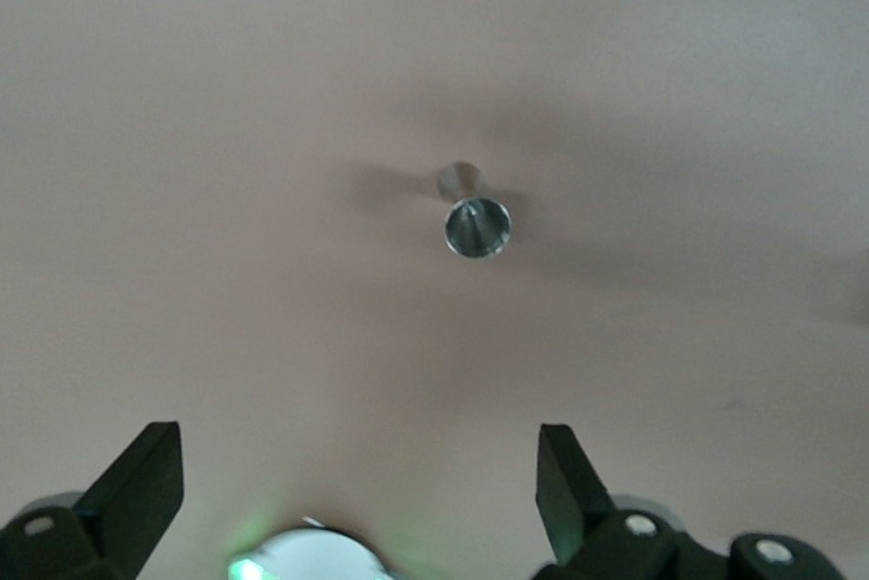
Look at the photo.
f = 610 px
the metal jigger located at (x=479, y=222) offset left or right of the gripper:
right by 2.7 inches
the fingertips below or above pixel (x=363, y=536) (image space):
above
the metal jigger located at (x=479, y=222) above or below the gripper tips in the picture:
above
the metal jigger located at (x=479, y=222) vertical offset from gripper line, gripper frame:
up by 1.7 inches
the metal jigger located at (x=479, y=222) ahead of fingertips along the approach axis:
11.0 inches
